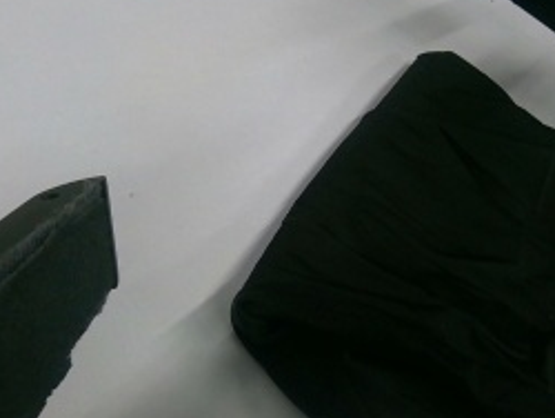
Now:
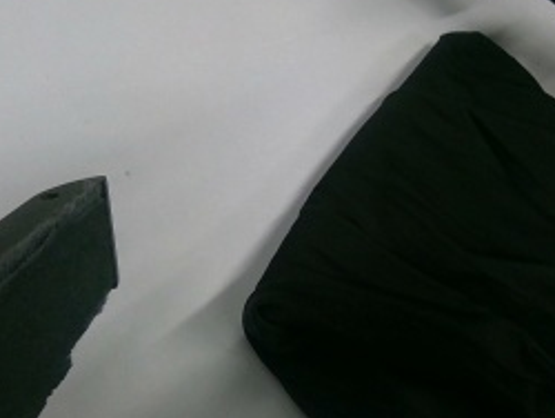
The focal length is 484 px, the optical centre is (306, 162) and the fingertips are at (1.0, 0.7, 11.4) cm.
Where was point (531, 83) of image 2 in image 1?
[503, 97]
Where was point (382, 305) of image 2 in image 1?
[352, 301]
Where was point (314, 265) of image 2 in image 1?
[291, 268]
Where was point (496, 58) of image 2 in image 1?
[467, 75]
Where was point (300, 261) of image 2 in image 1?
[280, 264]
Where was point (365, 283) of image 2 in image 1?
[337, 283]
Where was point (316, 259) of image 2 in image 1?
[293, 262]
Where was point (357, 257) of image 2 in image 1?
[331, 261]
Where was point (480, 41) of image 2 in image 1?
[453, 59]
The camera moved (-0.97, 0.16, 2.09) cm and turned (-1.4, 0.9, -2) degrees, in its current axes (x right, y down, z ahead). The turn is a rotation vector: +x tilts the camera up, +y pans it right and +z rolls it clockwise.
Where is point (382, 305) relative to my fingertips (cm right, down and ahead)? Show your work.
In image 1: (352, 301)
Lens distortion: small
With the camera's turn undone = (352, 301) rotated by (1.4, -0.9, 2) degrees = (339, 289)
Shift in x = 339 - 382 = -43 px
Pixels from centre = 339 - 306 = 33 px
Depth = (focal length * move right - pixels from centre * move ahead) / shift = (484 * (-0.97) - 33 * 2.09) / (-43) = (-469.48 - 68.97) / (-43) = -538.45 / (-43) = 12.5 cm
Right of the camera = (x - centre x) * depth / focal length = (382 - 306) * 12.5 / 484 = 2.0 cm
Down from the camera = (y - centre y) * depth / focal length = (305 - 162) * 12.5 / 484 = 3.7 cm
From the fingertips = (right, down, depth) - fingertips = (2.0, 3.7, 12.5) - (1.0, 0.7, 11.4) = (1.0, 3.0, 1.1) cm
If I closed now, would that point be between the fingertips? no
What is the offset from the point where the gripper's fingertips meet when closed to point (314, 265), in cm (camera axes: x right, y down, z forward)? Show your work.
In image 1: (291, 268)
Lens distortion: small
With the camera's turn undone = (291, 268) rotated by (1.4, -0.9, 2) degrees = (280, 255)
Shift in x = 280 - 314 = -34 px
Pixels from centre = 280 - 306 = -26 px
Depth = (focal length * move right - pixels from centre * move ahead) / shift = (484 * (-0.97) - (-26) * 2.09) / (-34) = (-469.48 - (-54.34)) / (-34) = -415.14 / (-34) = 12.2 cm
Right of the camera = (x - centre x) * depth / focal length = (314 - 306) * 12.2 / 484 = 0.2 cm
Down from the camera = (y - centre y) * depth / focal length = (265 - 162) * 12.2 / 484 = 2.6 cm
From the fingertips = (right, down, depth) - fingertips = (0.2, 2.6, 12.2) - (1.0, 0.7, 11.4) = (-0.8, 1.9, 0.8) cm
If I closed now, would that point be between the fingertips? no
